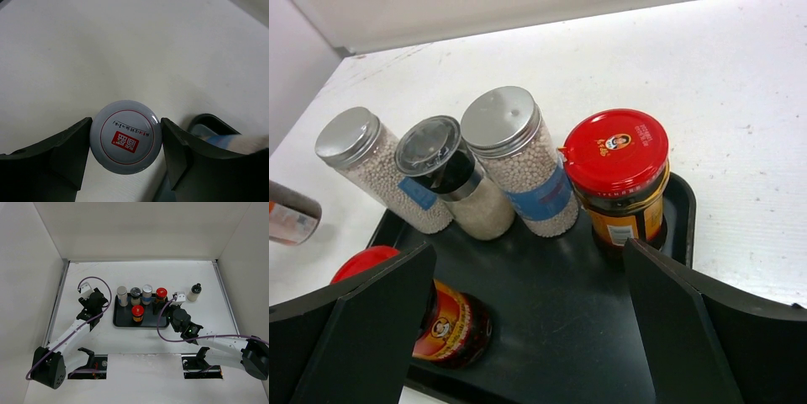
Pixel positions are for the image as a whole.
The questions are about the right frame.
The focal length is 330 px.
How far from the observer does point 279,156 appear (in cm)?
59.5

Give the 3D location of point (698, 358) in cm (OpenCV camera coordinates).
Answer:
(3.9, 3.7, 7.9)

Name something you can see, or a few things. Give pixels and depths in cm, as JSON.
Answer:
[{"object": "back red-capped jar", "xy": [618, 169], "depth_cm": 19.6}]

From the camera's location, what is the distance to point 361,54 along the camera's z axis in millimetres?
710

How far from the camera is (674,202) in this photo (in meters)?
0.316

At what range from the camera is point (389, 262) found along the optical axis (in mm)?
115

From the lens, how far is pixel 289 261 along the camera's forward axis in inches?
17.47

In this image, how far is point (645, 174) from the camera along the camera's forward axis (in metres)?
0.190

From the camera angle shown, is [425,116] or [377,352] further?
[425,116]

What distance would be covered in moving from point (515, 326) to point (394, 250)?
0.140m

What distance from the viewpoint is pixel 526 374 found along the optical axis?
28.0cm

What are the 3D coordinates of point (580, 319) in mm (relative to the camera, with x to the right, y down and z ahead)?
(37, 100, 290)

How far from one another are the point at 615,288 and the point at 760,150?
0.648 feet

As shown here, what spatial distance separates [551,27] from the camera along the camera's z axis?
53.8 cm

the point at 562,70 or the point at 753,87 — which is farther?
the point at 562,70

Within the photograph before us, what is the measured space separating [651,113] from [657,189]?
20.8cm

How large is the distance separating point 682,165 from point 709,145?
0.036m
